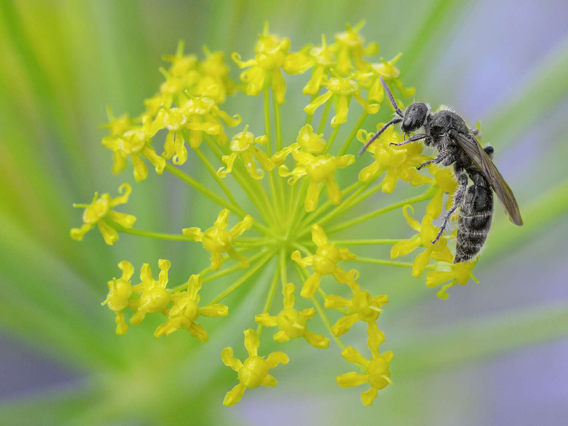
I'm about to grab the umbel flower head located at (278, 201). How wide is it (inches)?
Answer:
0.8
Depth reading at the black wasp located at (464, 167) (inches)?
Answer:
2.0
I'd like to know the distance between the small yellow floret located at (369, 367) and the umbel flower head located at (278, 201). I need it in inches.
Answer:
0.4
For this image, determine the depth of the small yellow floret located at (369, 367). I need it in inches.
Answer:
1.8
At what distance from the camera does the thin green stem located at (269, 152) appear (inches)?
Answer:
1.8
